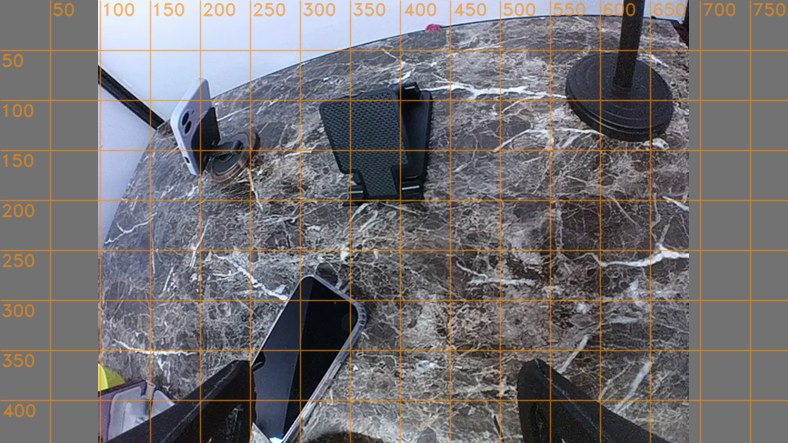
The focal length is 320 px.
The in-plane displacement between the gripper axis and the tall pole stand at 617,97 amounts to 21 centimeters to the right and 10 centimeters up.
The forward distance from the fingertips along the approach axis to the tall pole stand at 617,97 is 18 centimeters.
